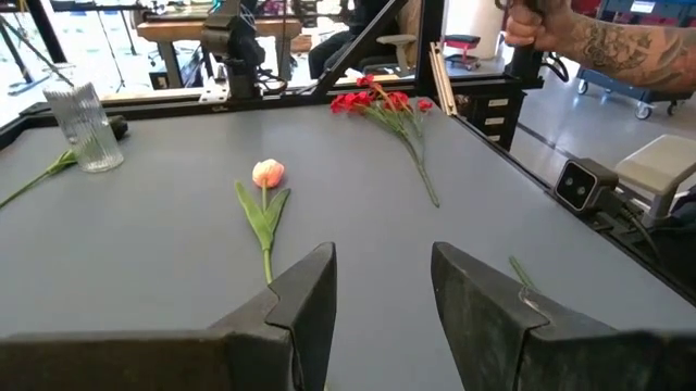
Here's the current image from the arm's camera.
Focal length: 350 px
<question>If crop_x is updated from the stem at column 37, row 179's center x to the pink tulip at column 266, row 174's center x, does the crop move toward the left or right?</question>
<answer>Right.</answer>
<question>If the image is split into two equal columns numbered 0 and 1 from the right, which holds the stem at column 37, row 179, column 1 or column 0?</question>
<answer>Column 1.</answer>
